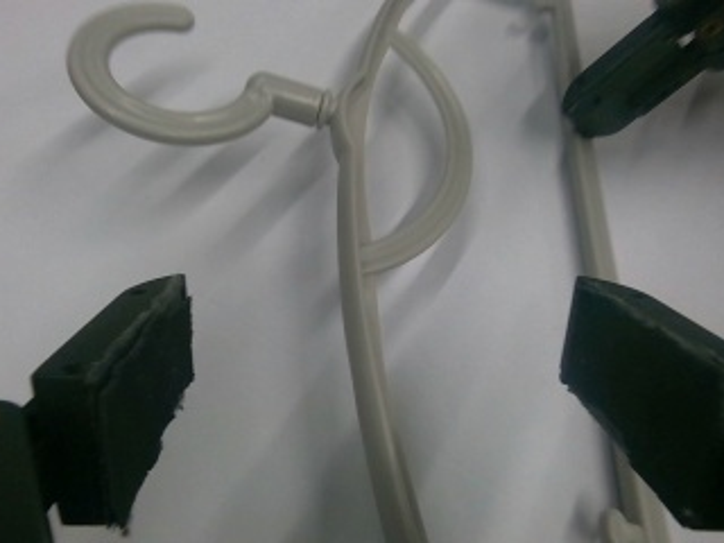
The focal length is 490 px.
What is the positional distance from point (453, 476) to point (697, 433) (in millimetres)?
79

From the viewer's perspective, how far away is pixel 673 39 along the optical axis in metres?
0.167

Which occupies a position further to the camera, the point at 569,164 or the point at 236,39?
the point at 236,39

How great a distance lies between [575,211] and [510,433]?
0.095 metres

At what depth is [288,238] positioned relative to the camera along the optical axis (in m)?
0.179

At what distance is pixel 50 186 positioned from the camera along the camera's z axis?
18.1 centimetres

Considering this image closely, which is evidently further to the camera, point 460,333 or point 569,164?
point 569,164

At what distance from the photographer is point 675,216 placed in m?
0.200

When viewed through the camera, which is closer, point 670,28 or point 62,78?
point 670,28

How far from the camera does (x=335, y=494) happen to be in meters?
0.135

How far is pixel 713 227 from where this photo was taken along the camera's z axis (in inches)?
7.83

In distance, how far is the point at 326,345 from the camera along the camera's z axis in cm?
15.8

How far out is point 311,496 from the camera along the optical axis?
135 mm

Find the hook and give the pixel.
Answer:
[136, 102]

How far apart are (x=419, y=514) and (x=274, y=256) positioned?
9.4 centimetres

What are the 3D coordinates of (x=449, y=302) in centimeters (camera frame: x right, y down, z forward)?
(2.9, 1.0, 17.1)

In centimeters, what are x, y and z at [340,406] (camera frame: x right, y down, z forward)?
(-0.7, 4.1, 14.9)

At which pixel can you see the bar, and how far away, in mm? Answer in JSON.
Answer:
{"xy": [589, 216], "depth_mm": 192}

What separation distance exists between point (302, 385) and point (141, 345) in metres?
0.081
